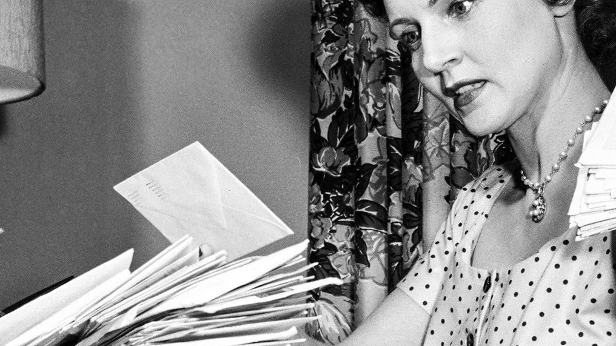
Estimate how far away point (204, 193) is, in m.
1.335
